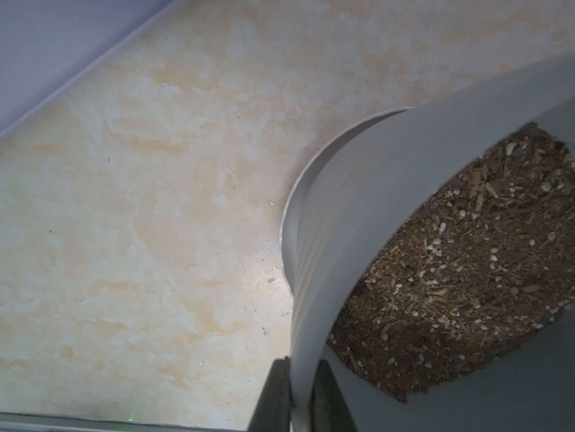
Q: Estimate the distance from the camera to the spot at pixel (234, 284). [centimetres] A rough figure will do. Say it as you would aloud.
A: twenty-five centimetres
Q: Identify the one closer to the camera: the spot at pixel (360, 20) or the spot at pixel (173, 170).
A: the spot at pixel (360, 20)
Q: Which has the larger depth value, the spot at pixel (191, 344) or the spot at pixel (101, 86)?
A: the spot at pixel (191, 344)
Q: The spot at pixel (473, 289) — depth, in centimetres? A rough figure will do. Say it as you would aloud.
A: fourteen centimetres
